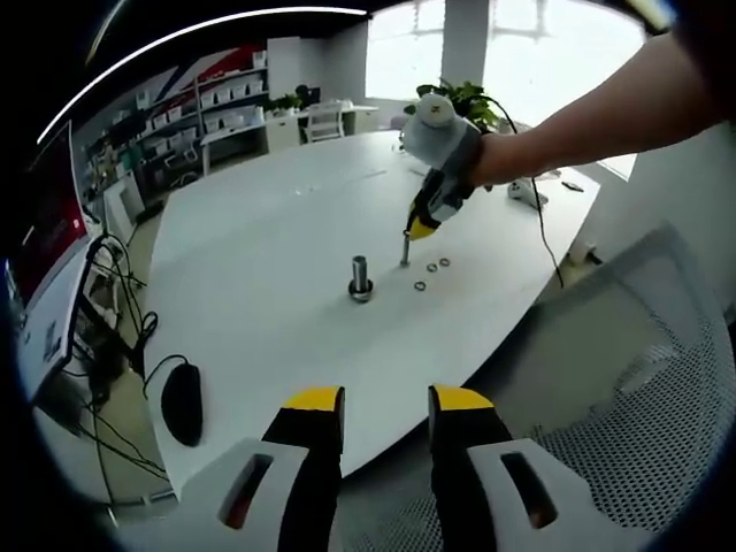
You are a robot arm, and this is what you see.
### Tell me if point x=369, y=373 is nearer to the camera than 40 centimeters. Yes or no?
yes

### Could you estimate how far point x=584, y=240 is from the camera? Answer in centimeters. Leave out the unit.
147.2

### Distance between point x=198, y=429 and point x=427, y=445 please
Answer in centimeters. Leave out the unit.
26.8

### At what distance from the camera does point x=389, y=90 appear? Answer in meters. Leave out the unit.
3.257

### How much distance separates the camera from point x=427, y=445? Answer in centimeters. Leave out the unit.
20.8

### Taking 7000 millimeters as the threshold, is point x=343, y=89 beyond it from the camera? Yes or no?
no

